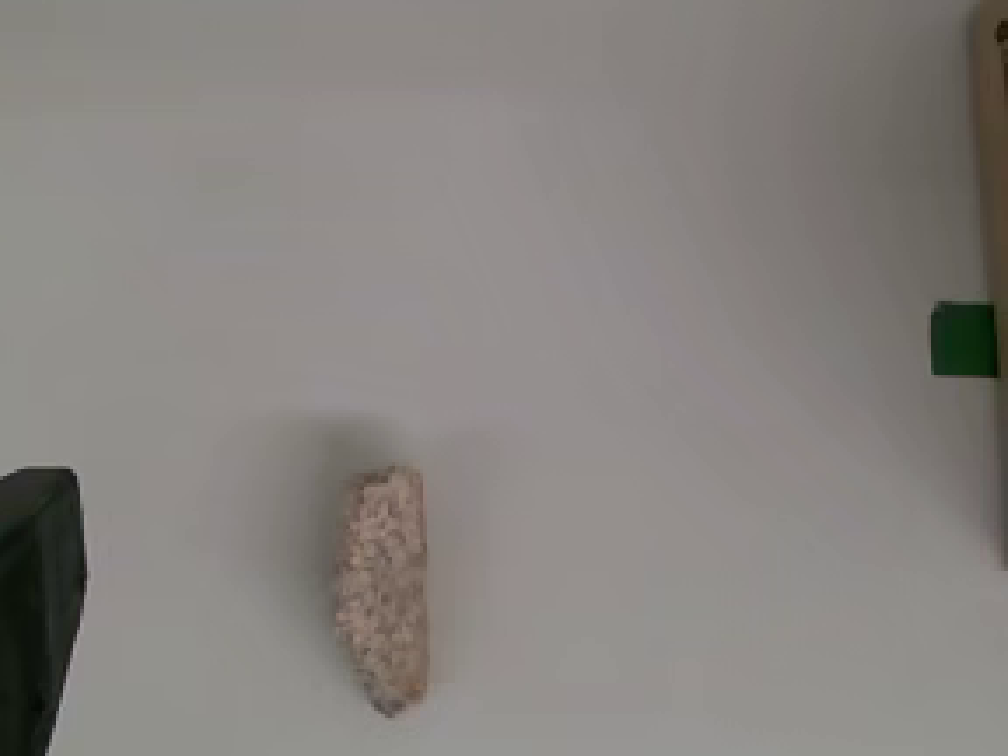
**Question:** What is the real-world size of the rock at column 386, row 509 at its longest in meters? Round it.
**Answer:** around 0.07 m

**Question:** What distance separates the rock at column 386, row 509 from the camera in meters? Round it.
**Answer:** Approximately 0.38 m.

